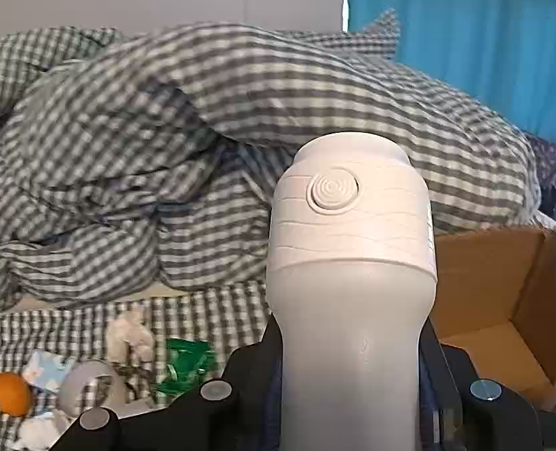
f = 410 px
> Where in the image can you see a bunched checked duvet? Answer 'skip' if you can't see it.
(130, 140)
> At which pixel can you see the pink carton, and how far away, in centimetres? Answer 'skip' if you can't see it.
skip
